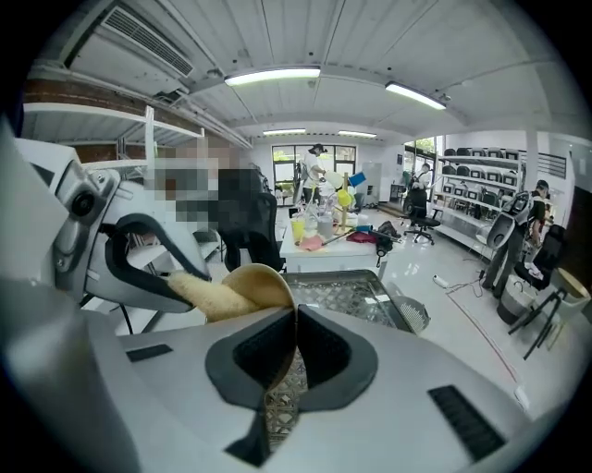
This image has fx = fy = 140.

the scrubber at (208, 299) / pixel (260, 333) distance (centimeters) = 6.2
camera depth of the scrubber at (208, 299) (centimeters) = 9.8
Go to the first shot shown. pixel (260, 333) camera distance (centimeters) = 6.6
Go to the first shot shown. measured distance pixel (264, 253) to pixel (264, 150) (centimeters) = 442.3
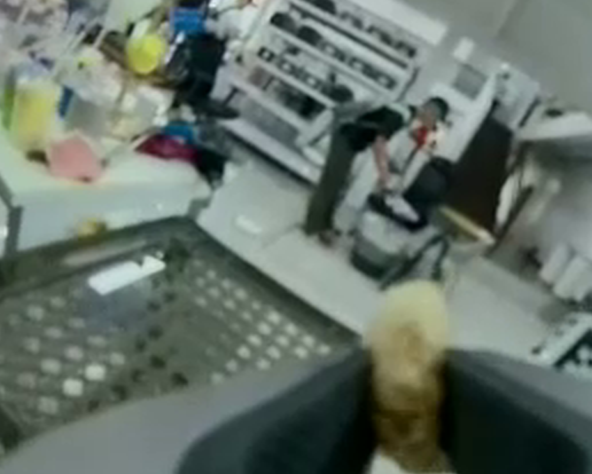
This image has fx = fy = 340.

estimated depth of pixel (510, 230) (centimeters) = 481.4
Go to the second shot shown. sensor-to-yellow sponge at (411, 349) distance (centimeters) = 9.7
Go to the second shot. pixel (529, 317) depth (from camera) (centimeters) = 325.8
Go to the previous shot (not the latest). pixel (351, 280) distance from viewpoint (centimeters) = 57.6
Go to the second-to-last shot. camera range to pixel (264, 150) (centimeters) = 413.2
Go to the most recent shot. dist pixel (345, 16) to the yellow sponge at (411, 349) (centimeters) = 413.9
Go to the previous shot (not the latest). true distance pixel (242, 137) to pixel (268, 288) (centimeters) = 487.0
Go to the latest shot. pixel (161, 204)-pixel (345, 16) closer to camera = pixel (161, 204)
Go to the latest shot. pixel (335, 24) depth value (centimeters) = 341.0
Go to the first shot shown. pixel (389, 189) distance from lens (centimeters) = 440.5
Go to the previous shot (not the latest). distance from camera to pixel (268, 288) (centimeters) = 13.0
